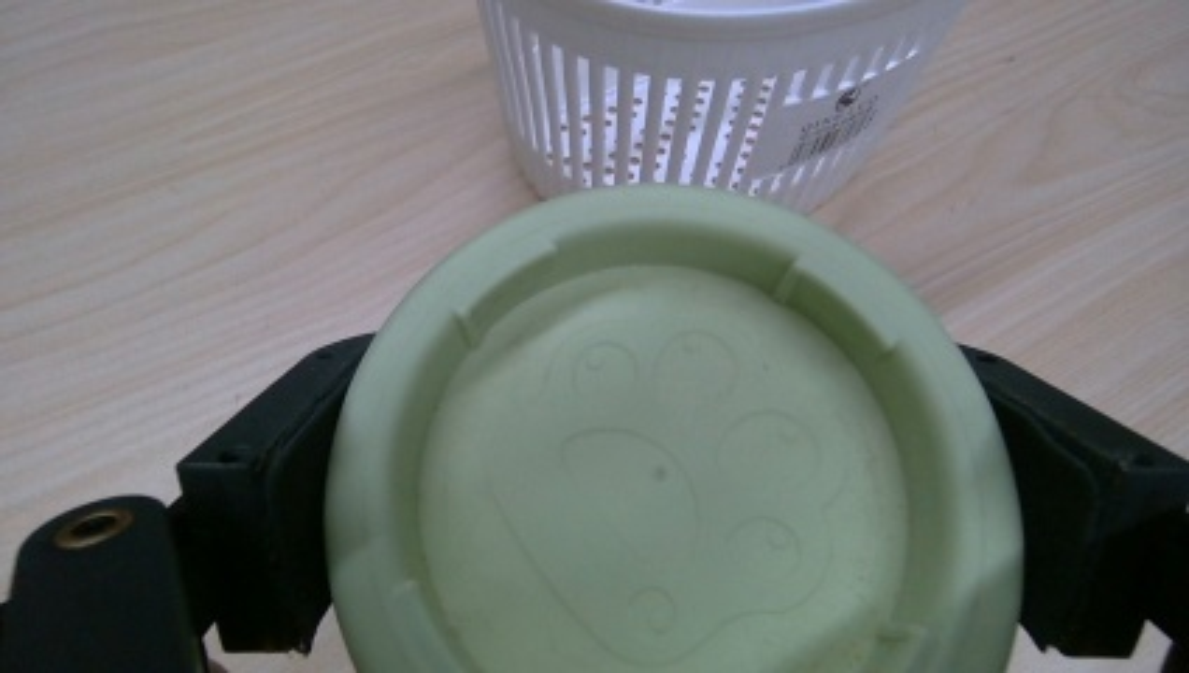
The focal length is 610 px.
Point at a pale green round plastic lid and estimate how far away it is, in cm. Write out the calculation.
Position in the image: (671, 469)
Opposite edges: (340, 430), (996, 430)
Apparent size = 996 - 340 = 656 px
Real size ≈ 7.4 cm
Depth = focal length * real size / apparent size = 610 * 7.4 / 656 = 6.9 cm
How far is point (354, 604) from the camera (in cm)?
6.2
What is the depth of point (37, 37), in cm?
28.4
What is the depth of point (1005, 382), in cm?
7.5
